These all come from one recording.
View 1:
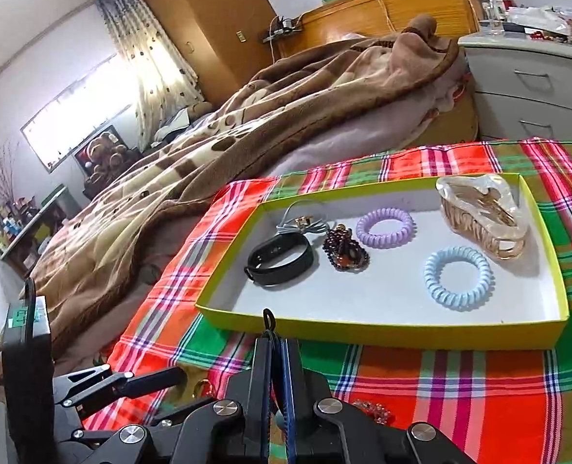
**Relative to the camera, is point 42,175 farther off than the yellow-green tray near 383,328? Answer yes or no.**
yes

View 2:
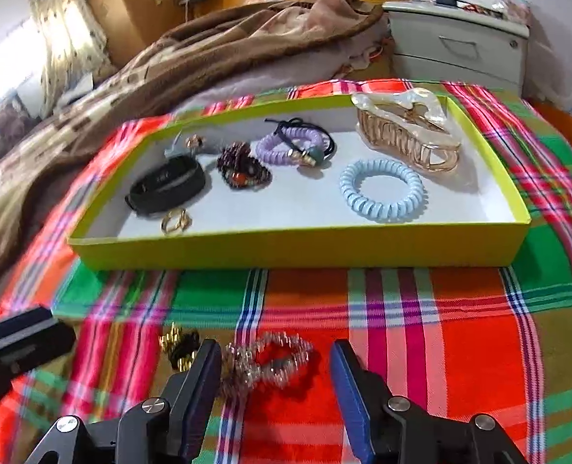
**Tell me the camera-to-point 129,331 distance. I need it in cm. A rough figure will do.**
about 15 cm

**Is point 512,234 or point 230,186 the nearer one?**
point 512,234

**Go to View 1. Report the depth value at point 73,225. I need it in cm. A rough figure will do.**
about 132 cm

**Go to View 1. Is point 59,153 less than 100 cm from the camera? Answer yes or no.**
no

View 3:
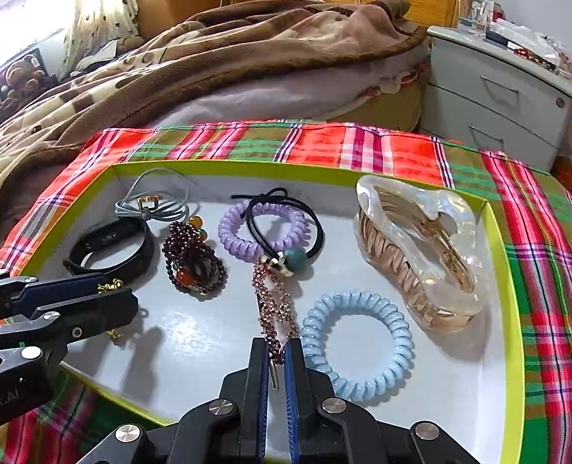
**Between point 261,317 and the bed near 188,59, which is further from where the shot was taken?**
the bed near 188,59

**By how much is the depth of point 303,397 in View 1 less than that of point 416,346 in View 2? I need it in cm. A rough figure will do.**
4 cm

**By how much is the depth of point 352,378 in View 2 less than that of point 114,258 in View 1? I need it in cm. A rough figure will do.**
60 cm

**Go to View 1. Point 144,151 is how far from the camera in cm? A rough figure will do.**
about 218 cm

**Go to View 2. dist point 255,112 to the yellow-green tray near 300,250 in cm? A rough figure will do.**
about 16 cm

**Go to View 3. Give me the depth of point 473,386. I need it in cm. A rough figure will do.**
about 11 cm

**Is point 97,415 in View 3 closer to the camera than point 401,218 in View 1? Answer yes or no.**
yes

